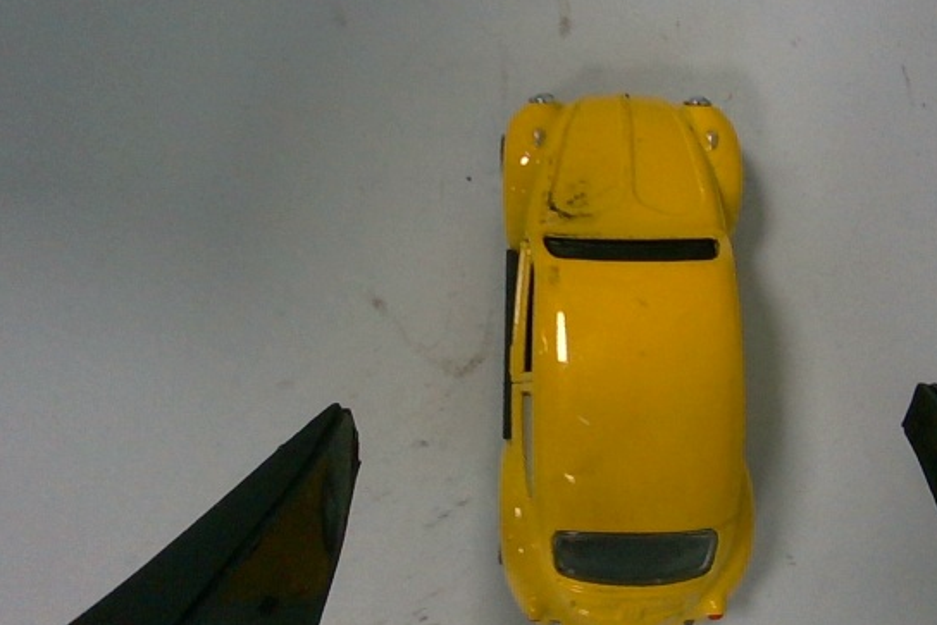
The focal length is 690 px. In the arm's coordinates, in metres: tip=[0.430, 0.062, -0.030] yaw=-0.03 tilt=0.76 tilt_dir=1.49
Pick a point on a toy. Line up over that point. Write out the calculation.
Toy: pixel (626, 513)
Spot straight below the gripper: (594, 410)
Error right in the image ≈ 0.005 m
Error up in the image ≈ -0.016 m
Image right, in the arm's axes = (cos(yaw), sin(yaw)) = (cos(-0.03), sin(-0.03)) = (1.000, -0.030)
Image up, in the arm's axes = (-sin(yaw), cos(yaw)) = (0.030, 1.000)
Move = error right × image right + error up × image up = 0.005 × (1.000, -0.030) + (-0.016) × (0.030, 1.000) = (0.005, -0.016) m
Target = tip + move = (0.430, 0.062) + (0.005, -0.016) = (0.435, 0.046) m
Distance to move = √(0.005² + (-0.016)²) = 0.017 m
Lined up before moving (within 0.02 m)? 0.017 < 0.02, so yes
